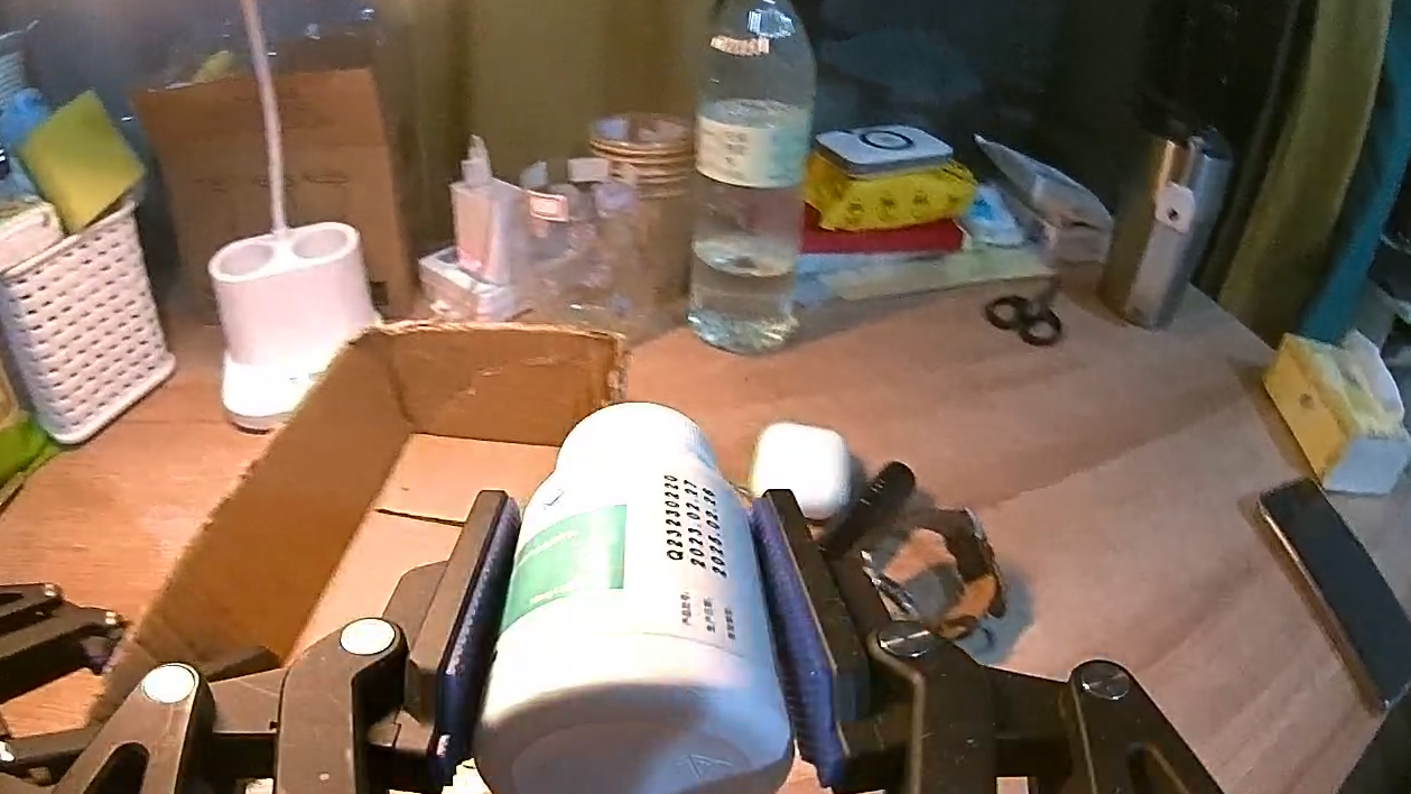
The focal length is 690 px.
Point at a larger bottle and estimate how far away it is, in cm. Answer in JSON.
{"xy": [758, 90], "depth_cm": 33.3}
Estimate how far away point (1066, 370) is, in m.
0.396
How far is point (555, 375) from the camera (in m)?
0.312
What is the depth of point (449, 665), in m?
0.074
